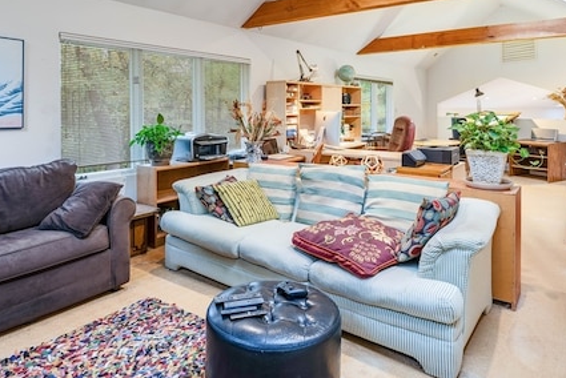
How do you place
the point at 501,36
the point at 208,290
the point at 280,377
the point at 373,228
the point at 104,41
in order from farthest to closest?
the point at 501,36, the point at 104,41, the point at 208,290, the point at 373,228, the point at 280,377

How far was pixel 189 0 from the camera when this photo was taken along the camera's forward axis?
14.1 ft

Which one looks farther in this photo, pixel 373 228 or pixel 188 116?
pixel 188 116

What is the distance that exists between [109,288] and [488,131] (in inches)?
109

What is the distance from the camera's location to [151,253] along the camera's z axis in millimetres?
3942

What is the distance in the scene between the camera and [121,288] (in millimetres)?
3154

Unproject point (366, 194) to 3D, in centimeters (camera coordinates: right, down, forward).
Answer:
(60, 4, 298)

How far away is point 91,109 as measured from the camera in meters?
3.89

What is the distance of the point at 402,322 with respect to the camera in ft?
7.05

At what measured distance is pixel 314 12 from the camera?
4.61 m

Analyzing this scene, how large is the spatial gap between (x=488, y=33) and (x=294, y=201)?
487 cm

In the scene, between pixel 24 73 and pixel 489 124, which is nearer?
pixel 489 124

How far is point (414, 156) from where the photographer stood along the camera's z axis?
131 inches

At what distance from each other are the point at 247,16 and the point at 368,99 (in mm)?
3885

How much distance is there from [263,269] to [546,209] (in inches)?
171

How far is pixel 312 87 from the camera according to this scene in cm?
613

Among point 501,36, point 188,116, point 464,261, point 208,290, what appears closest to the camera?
point 464,261

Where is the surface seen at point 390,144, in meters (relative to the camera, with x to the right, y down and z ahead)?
(1.41, -0.59, 5.39)

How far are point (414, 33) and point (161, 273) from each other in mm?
6179

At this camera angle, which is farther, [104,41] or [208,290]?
[104,41]

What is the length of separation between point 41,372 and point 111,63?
2.86m

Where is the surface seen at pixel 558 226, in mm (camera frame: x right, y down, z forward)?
(3042, 411, 4611)

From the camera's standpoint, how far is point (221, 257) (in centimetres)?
307
